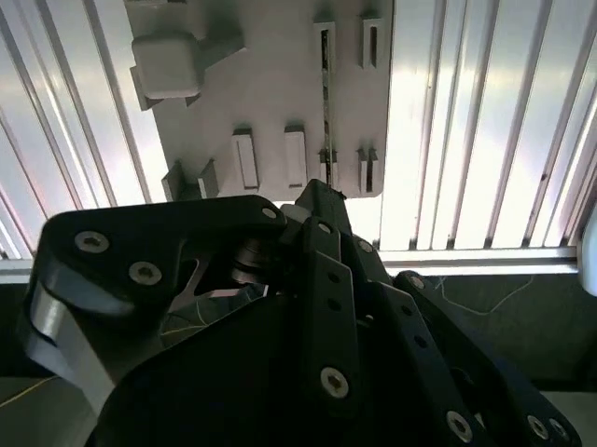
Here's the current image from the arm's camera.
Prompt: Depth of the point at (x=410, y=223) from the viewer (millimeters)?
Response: Estimated at 388 millimeters.

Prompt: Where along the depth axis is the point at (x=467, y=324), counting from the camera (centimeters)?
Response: The camera is 11.0 centimeters from the point at (x=467, y=324).

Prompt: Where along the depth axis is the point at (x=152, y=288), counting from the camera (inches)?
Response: Around 2.9 inches.

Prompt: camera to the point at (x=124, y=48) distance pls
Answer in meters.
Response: Looks like 0.309 meters.

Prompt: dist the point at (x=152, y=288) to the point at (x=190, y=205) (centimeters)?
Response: I get 3.3 centimeters.

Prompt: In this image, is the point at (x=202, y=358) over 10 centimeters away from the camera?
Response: no

